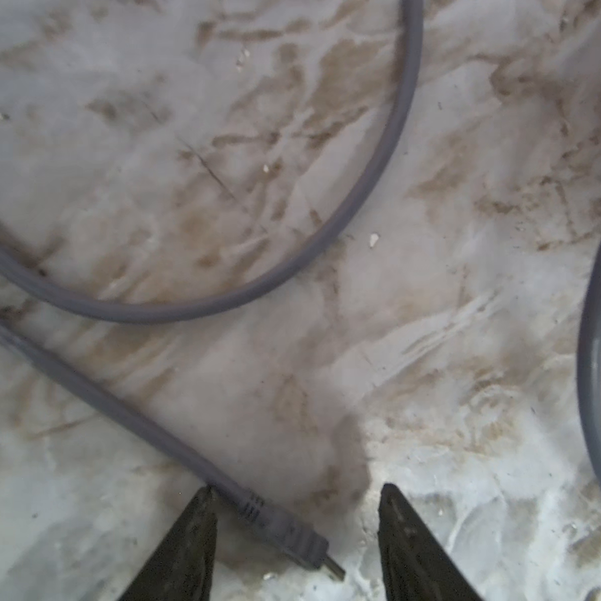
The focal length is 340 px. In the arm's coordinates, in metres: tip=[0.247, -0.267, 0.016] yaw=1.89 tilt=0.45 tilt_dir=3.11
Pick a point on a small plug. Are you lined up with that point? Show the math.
Small plug: at (293, 535)
Spot straight below the gripper: (293, 494)
Offset right in the picture ≈ -0.001 m
Offset up in the picture ≈ -0.011 m
Picture right, in the arm's axes = (cos(yaw), sin(yaw)) = (cos(1.89), sin(1.89)) = (-0.314, 0.949)
Picture up, in the arm's axes = (-sin(yaw), cos(yaw)) = (-0.949, -0.314)
Move = offset right * picture right + offset up * picture up = -0.001 * (-0.314, 0.949) + (-0.011) * (-0.949, -0.314) = (0.011, 0.003) m
Target = tip + move = (0.247, -0.267) + (0.011, 0.003) = (0.258, -0.264) m
Distance to move = sqrt(0.011^2 + 0.003^2) = 0.011 m
Lined up (within 0.02 m)? 0.011 < 0.02, so yes
